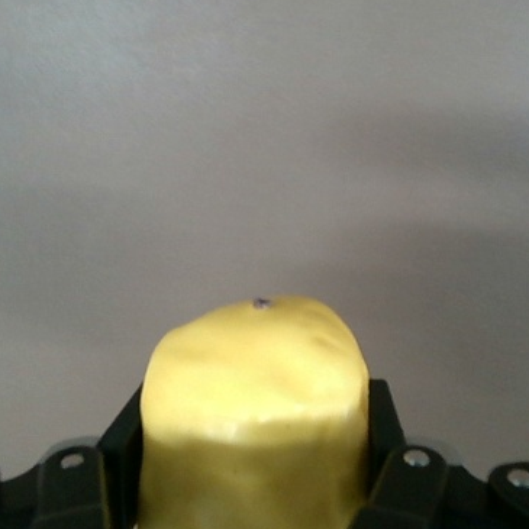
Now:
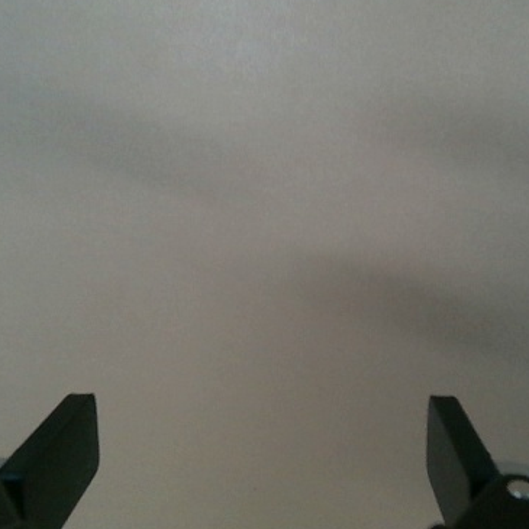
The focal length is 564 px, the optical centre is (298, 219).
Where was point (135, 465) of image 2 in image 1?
hidden
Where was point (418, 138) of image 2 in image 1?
[288, 58]
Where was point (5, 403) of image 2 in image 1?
out of view
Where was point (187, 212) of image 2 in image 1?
[75, 190]
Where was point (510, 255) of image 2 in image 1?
[410, 158]
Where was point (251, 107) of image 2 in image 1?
[116, 65]
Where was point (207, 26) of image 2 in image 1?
out of view
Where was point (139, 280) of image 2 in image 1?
[42, 277]
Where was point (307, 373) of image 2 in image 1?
hidden
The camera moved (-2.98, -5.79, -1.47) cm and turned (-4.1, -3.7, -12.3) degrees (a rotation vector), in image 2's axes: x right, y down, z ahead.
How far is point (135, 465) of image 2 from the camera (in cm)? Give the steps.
In image 1: hidden, so can't triangulate
Depth by eye ≈ 38.7 cm
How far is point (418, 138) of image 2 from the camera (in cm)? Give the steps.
In image 1: (288, 58)
Lens distortion: small
With the camera's turn undone = (288, 58) rotated by (4.1, 3.7, 12.3) degrees = (364, 19)
Disparity in y = 19 − 138 = -119 px
Pixels from centre = 19 − 219 = -200 px
Depth = (focal length × move down − pixels from centre × move ahead) / disparity = (564 × (-5.79) − (-200) × (-1.47)) / (-119) = (-3265.56 − 294) / (-119) = -3559.56 / (-119) = 29.9 cm
